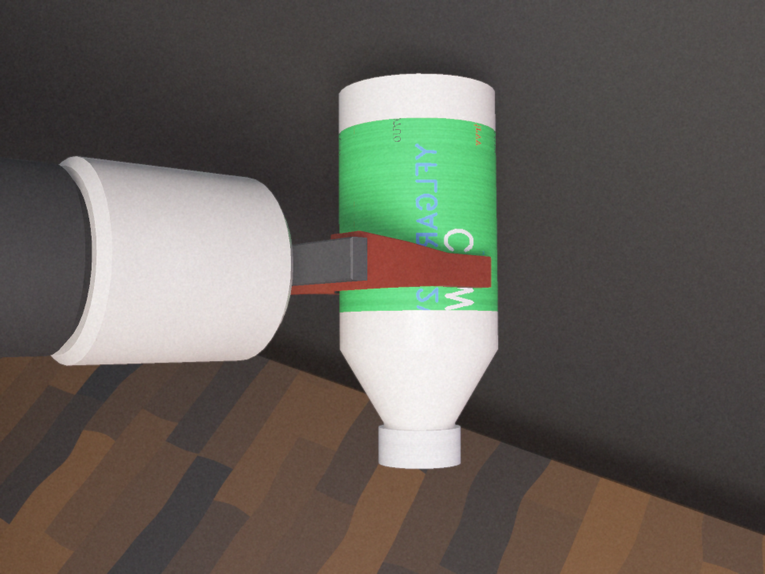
1. Looking at this photo, is the point at (462, 329) or the point at (554, 309) farther from where the picture was taken?
It would be the point at (554, 309).
2. Please report the distance between the lens and the point at (507, 242). Answer in m. Round it.
Around 0.45 m.
3. What's the z-distance of the bottle at (437, 202) from the camera in m? Round it.
Maybe 0.31 m.
4. Please report the distance between the lens and the point at (209, 280). Answer in m. Round it.
Roughly 0.25 m.
5. How far does the camera sit from the point at (206, 291) in m? Round it.
0.25 m or so.
6. Give me the depth of the point at (153, 311). Answer in m. Round it.
Close to 0.24 m.
